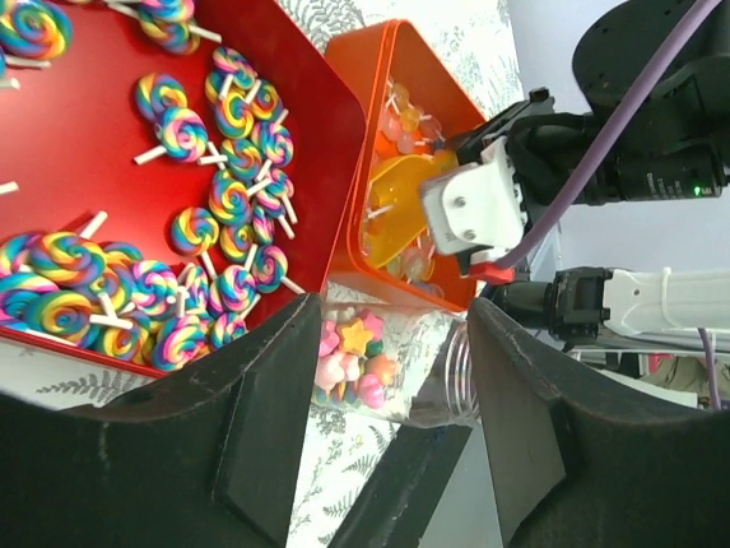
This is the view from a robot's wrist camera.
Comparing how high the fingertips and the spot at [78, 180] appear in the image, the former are lower.
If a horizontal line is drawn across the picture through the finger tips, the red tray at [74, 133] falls above it.
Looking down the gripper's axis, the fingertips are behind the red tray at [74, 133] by 10 cm.
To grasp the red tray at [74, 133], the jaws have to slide left.
